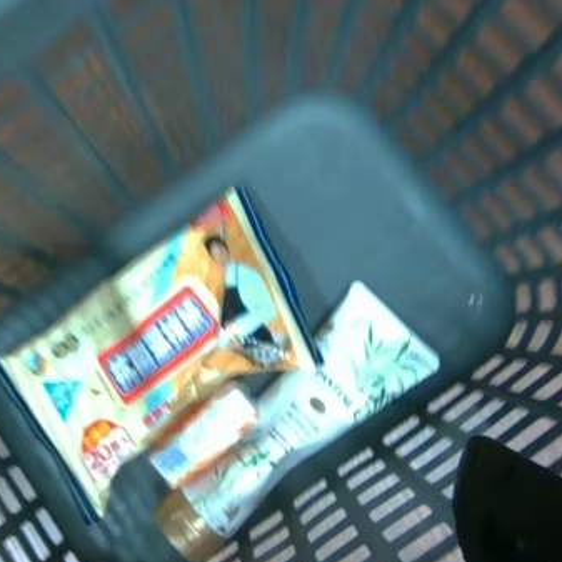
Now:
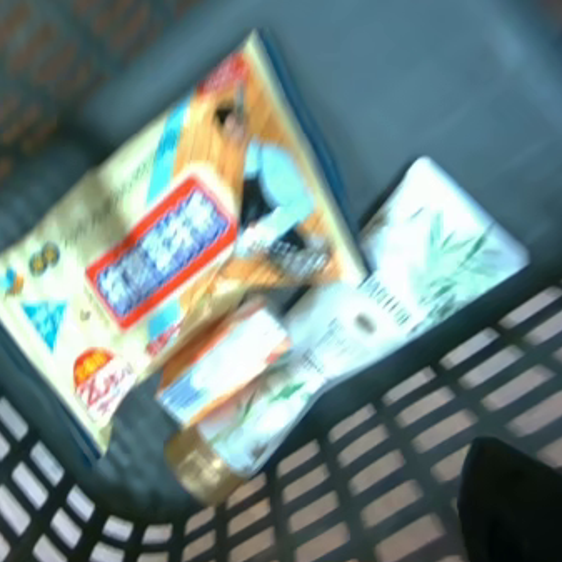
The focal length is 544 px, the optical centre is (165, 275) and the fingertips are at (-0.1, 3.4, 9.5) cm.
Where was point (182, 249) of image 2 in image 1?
[177, 341]
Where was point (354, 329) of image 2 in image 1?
[309, 409]
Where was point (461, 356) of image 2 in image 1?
[395, 437]
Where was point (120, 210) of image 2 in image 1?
[129, 310]
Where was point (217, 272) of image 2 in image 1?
[204, 360]
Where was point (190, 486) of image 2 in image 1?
[175, 543]
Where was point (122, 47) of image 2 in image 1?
[138, 191]
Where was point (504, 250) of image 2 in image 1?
[422, 354]
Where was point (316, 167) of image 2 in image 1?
[278, 284]
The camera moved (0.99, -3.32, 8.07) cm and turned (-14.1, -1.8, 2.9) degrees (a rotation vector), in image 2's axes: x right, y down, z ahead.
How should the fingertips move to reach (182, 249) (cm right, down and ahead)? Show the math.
In image 1: (177, 341)
Lens distortion: small
Corrected for the turn = (177, 341) rotated by (14.1, 1.8, -2.9) degrees = (194, 205)
Shift in y = 205 - 249 = -44 px
Pixels from centre = 205 - 275 = -70 px
Depth = (focal length · move down - pixels from centre · move ahead) / shift = (544 · (-3.32) - (-70) · 8.07) / (-44) = (-1806.08 - (-564.9)) / (-44) = -1241.18 / (-44) = 28.2 cm
Right of the camera = (x - centre x) · depth / focal length = (182 - 165) · 28.2 / 544 = 0.9 cm
Down from the camera = (y - centre y) · depth / focal length = (249 - 275) · 28.2 / 544 = -1.3 cm
From the fingertips = (right, down, depth) - fingertips = (0.9, -1.3, 28.2) - (-0.1, 3.4, 9.5) = (1.0, -4.7, 18.7) cm
Is that point where the fingertips would close? no
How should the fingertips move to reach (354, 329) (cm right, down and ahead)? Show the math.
In image 1: (309, 409)
Lens distortion: small
Corrected for the turn = (309, 409) rotated by (14.1, 1.8, -2.9) degrees = (326, 265)
Shift in y = 265 - 329 = -64 px
Pixels from centre = 265 - 275 = -10 px
Depth = (focal length · move down - pixels from centre · move ahead) / shift = (544 · (-3.32) - (-10) · 8.07) / (-64) = (-1806.08 - (-80.7)) / (-64) = -1725.38 / (-64) = 27.0 cm
Right of the camera = (x - centre x) · depth / focal length = (354 - 165) · 27.0 / 544 = 9.4 cm
Down from the camera = (y - centre y) · depth / focal length = (329 - 275) · 27.0 / 544 = 2.7 cm
From the fingertips = (right, down, depth) - fingertips = (9.4, 2.7, 27.0) - (-0.1, 3.4, 9.5) = (9.5, -0.7, 17.5) cm
Is that point where the fingertips would close? no
